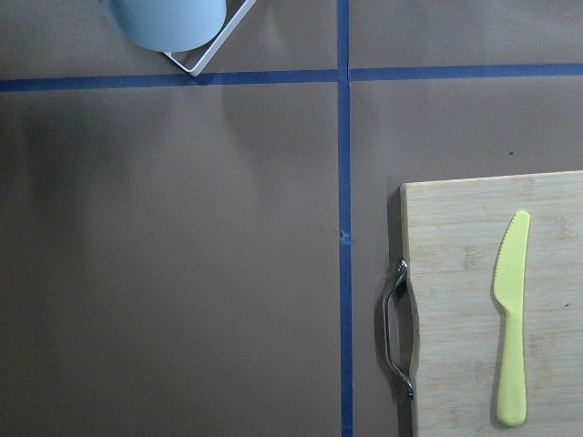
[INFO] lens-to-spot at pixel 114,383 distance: 14 inches
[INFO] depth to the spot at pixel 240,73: 13 inches
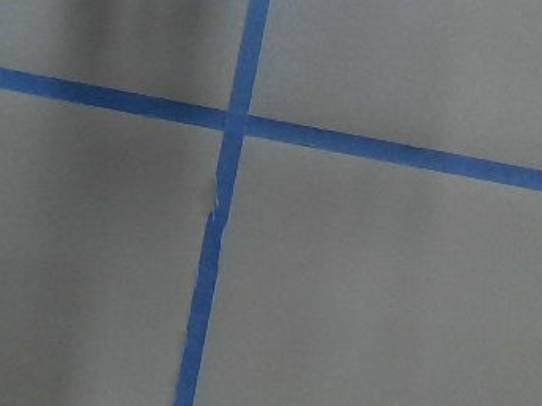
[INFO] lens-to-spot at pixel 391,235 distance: 15 inches
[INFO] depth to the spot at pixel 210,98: 14 inches
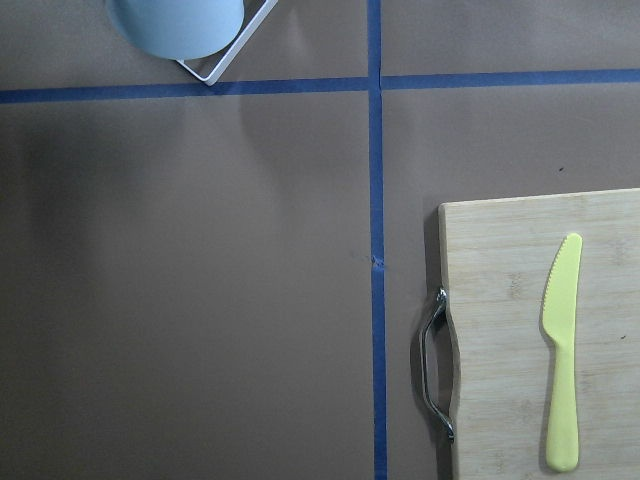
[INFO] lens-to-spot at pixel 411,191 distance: 13 inches
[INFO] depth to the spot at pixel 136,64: 13 inches
